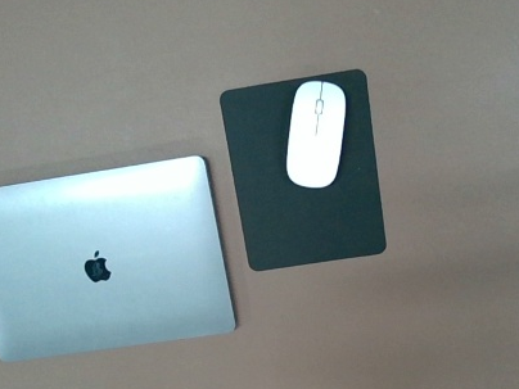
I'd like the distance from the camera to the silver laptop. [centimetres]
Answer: 59.0
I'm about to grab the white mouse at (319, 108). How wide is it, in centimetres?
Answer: 5.9
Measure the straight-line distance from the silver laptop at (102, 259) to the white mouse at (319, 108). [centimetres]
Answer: 30.8
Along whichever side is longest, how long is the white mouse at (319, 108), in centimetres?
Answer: 11.2
